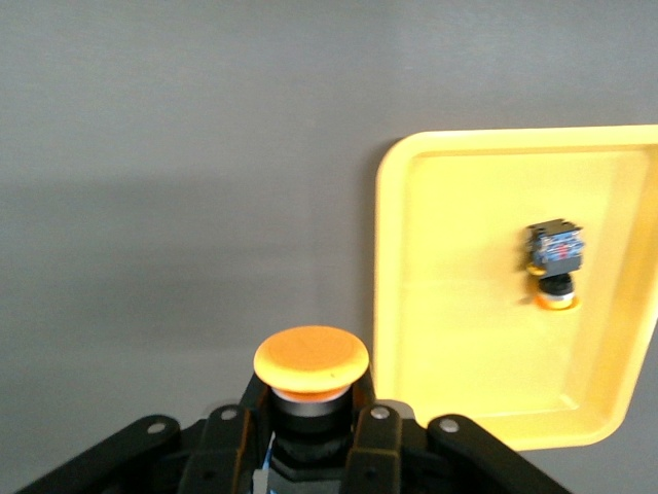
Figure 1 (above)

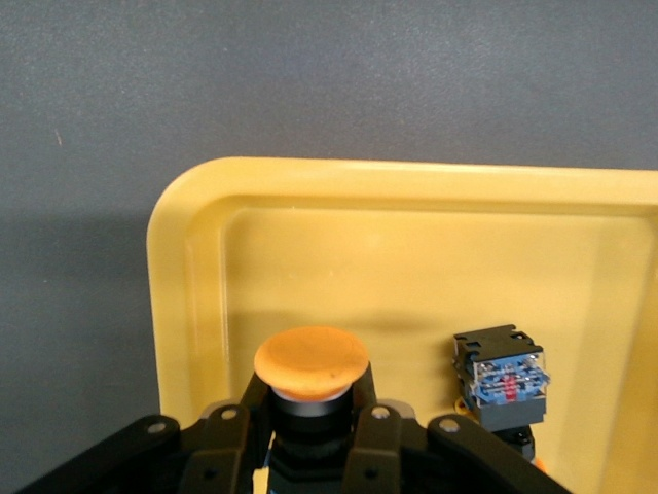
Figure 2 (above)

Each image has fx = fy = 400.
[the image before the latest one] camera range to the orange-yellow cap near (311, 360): 13 centimeters
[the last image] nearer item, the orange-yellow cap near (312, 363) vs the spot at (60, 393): the orange-yellow cap near (312, 363)
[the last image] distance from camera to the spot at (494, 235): 20 centimeters
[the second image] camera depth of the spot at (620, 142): 19 centimeters
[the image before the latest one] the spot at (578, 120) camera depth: 32 centimeters
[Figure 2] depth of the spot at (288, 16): 17 centimeters
